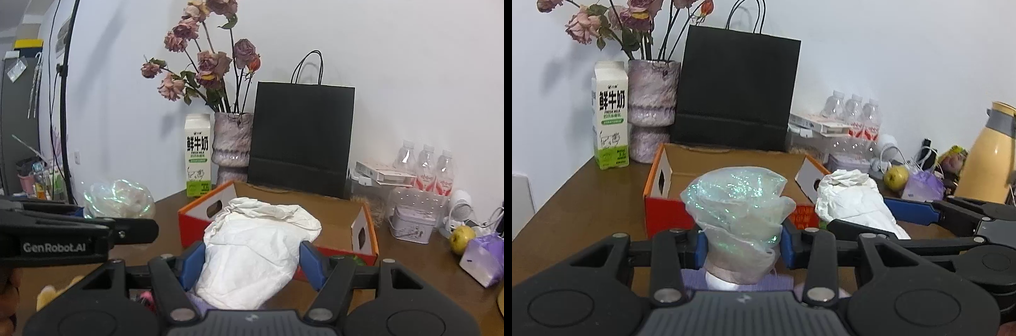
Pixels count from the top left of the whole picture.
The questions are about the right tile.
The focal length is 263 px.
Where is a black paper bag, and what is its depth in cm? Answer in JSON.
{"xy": [735, 88], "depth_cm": 56.7}
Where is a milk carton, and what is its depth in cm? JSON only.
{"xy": [610, 116], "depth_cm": 50.4}
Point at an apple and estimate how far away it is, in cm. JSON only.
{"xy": [895, 175], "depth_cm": 61.5}
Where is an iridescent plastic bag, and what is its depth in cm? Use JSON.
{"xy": [737, 211], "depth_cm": 12.0}
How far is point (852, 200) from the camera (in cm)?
18.5
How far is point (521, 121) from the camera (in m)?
0.62
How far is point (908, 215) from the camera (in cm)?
18.4
